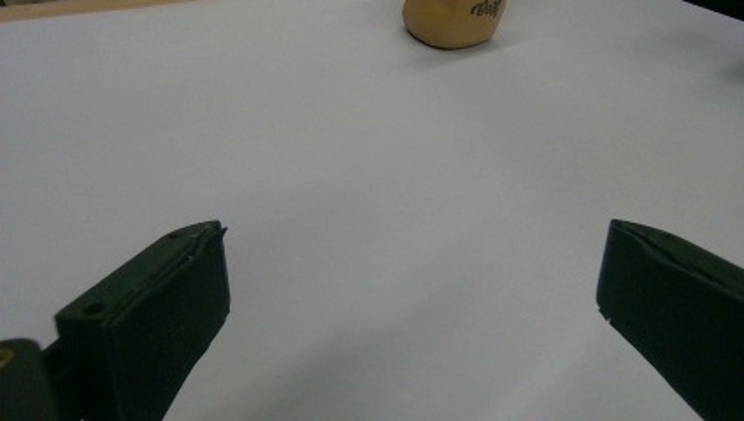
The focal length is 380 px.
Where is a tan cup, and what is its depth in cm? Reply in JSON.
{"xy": [450, 23], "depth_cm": 29.8}
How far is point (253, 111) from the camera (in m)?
0.232
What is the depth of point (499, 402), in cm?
12.9
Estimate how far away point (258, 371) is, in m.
0.129
